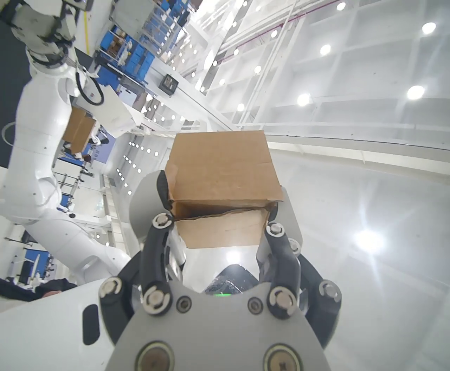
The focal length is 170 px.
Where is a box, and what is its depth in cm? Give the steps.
Position in the image: (224, 184)
Endpoints: (169, 192), (280, 185)
Apparent span = sqrt((280 - 169)^2 + (192 - 185)^2) = 111 px
Physical span: about 7.1 cm
Distance = focal length * physical span / apparent span = 170 * 7.1 / 111 = 10.9 cm
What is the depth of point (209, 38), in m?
6.850
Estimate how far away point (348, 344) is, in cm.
297.3
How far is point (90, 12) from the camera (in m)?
2.943
